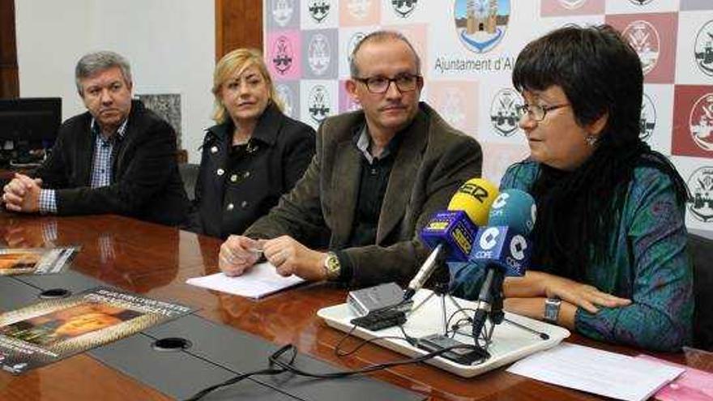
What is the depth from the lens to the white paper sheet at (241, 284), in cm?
187.1
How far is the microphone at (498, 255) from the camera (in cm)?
121.8
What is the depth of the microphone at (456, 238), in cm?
128.0
